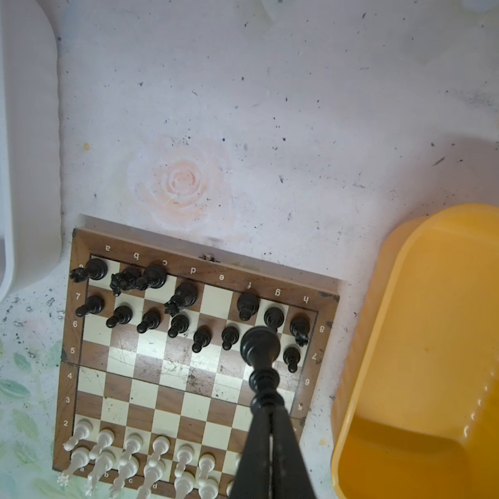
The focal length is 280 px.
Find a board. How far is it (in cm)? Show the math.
Location: (138, 383)
Opposite edges: (63, 346), (309, 406)
Span in pixels = √((309 − 63)² + (406 − 346)²) = 253 px
Actual span ≈ 23.7 cm
Depth = focal length × actual span / span in pixels = 280 × 23.7 / 253 = 26.2 cm
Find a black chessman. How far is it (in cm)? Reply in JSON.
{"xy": [93, 271], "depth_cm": 23.7}
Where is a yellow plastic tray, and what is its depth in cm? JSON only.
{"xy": [495, 310], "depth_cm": 25.5}
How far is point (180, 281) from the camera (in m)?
0.247
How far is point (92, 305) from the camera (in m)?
0.244
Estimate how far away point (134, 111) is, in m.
0.237
